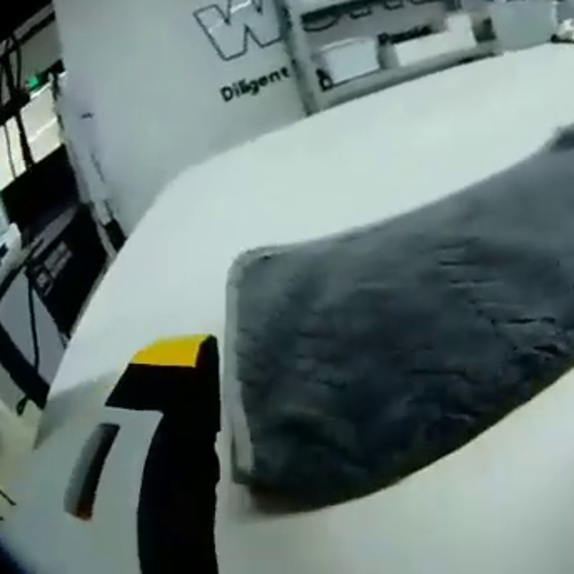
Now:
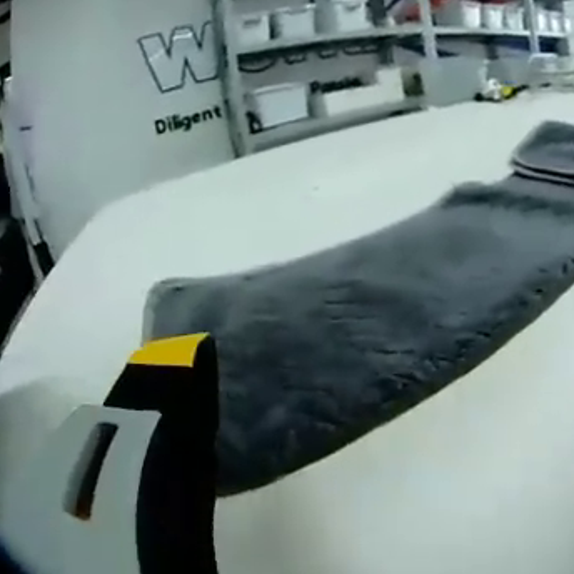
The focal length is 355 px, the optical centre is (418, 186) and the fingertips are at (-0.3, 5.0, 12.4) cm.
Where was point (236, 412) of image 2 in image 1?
[343, 404]
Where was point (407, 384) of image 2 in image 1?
[549, 358]
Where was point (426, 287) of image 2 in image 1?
[551, 243]
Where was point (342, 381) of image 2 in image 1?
[477, 360]
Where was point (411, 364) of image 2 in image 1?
[553, 334]
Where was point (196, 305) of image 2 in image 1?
[290, 276]
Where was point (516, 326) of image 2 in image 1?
out of view
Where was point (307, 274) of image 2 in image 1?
[415, 232]
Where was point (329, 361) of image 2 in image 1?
[455, 335]
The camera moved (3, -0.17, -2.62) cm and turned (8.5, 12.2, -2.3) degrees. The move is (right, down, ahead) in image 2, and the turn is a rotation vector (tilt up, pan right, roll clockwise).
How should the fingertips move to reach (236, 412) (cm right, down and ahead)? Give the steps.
Match in image 1: (343, 404)
Lens distortion: too large to triangulate
Estimated depth ≈ 13.3 cm
Right of the camera ≈ -9.1 cm
Down from the camera ≈ 11.3 cm
Offset = (right, down, depth) − fingertips = (-9.1, 11.3, 13.3) − (-0.3, 5.0, 12.4) = (-8.8, 6.3, 0.9) cm
Between the fingers? no
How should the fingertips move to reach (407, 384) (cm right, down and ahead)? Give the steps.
Match in image 1: (549, 358)
Lens distortion: too large to triangulate
Estimated depth ≈ 15.3 cm
Right of the camera ≈ -0.5 cm
Down from the camera ≈ 9.6 cm
Offset = (right, down, depth) − fingertips = (-0.5, 9.6, 15.3) − (-0.3, 5.0, 12.4) = (-0.2, 4.6, 2.9) cm
Between the fingers? no
